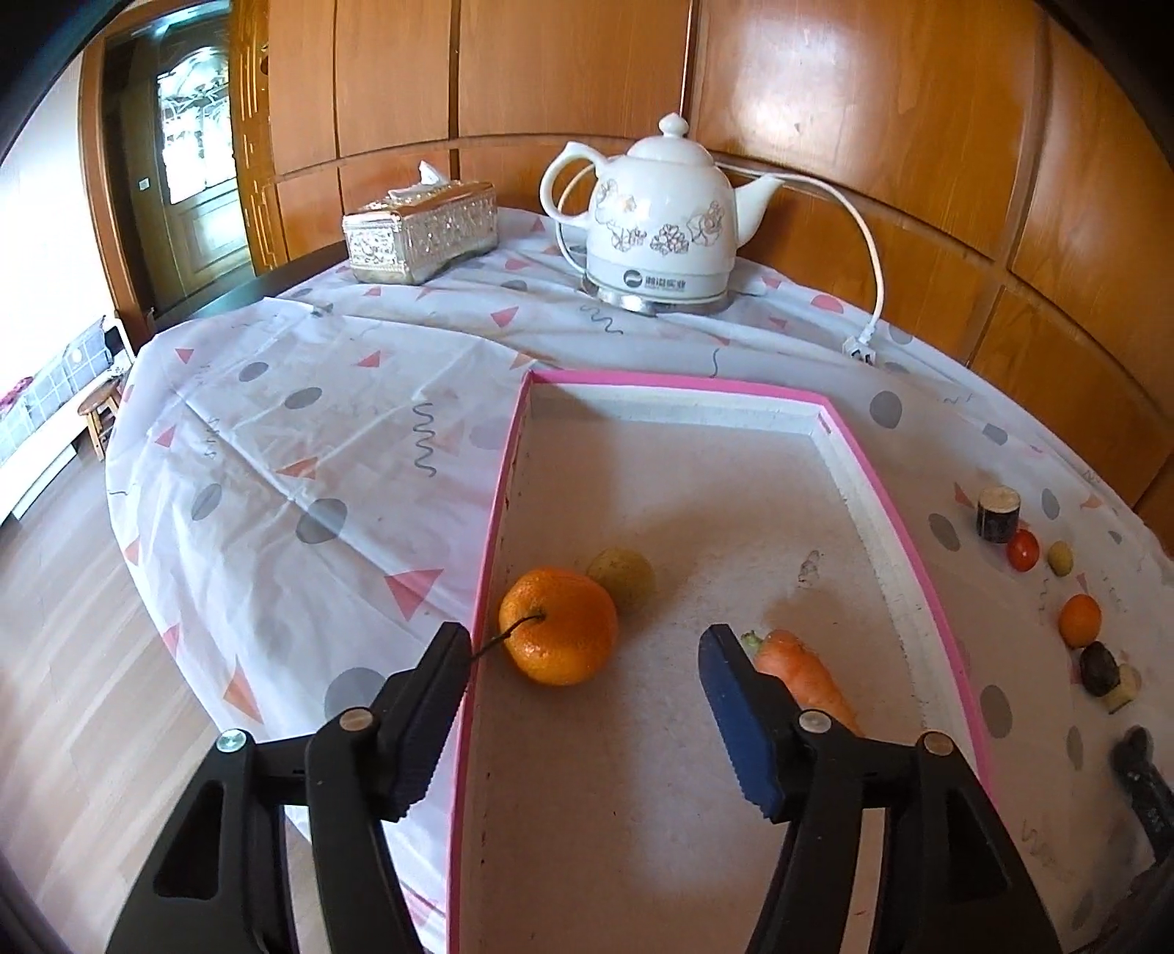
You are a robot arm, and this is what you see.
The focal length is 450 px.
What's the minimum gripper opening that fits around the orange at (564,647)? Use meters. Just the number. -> 0.039
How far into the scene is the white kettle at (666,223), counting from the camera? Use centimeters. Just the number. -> 32.4
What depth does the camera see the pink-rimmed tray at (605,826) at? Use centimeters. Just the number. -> 12.1
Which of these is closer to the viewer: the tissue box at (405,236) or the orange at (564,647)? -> orange
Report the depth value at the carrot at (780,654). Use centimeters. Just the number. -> 14.6
